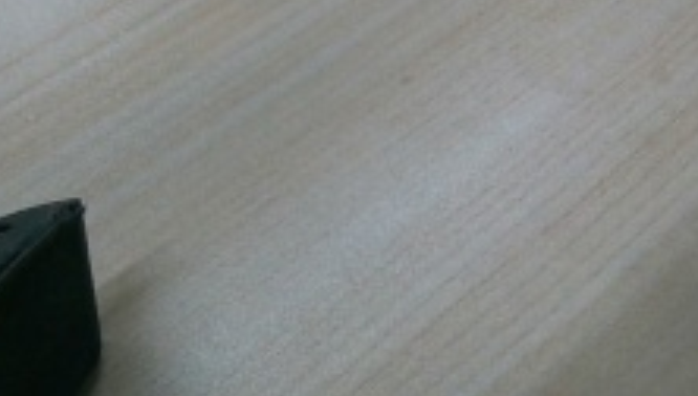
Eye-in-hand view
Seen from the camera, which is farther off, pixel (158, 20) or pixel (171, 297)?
Pixel (158, 20)
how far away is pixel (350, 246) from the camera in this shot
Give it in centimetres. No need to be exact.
12 cm
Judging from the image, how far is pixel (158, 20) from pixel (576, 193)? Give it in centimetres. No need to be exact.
9 cm
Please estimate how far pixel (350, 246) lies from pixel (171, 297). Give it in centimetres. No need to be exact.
3 cm
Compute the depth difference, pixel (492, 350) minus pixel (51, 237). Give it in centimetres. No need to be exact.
4 cm
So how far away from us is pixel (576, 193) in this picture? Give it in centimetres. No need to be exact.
13 cm
